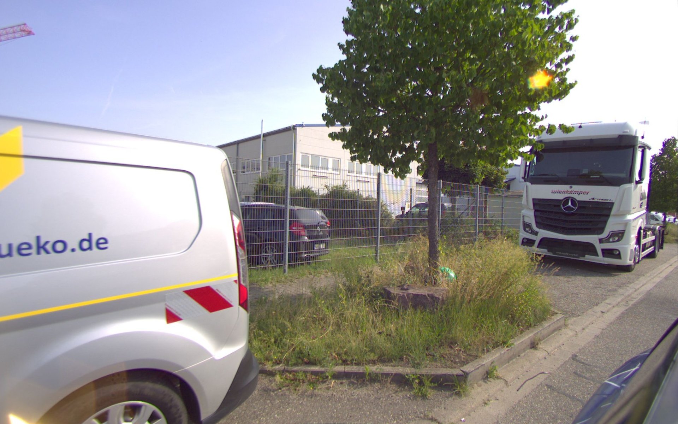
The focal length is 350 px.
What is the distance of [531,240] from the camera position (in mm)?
9656

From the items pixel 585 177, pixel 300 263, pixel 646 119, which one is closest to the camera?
pixel 300 263

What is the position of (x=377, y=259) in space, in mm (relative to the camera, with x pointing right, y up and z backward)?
(982, -1122, -8006)

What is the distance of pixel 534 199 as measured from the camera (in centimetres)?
950

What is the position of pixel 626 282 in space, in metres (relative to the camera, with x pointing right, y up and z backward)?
(6.06, -1.49, -7.27)

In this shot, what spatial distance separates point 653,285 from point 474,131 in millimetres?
6218

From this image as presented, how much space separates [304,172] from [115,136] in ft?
84.5

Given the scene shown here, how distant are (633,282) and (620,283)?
299mm

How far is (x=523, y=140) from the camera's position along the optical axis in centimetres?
398

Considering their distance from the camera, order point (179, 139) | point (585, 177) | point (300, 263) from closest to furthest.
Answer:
point (179, 139) < point (300, 263) < point (585, 177)

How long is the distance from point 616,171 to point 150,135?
32.9ft

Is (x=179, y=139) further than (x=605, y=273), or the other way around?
(x=605, y=273)

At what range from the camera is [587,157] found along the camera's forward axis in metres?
8.67

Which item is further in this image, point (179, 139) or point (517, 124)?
point (517, 124)

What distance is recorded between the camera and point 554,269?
8316mm

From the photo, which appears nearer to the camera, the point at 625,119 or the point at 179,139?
the point at 179,139

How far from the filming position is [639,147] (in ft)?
26.6

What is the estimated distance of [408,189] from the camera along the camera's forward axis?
35.8 metres

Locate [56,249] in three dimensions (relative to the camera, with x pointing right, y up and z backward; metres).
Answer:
(-1.14, -0.16, -1.44)

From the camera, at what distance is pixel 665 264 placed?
1021 centimetres

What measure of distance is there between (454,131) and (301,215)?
3.71 m

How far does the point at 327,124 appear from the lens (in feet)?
16.0

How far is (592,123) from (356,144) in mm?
7306
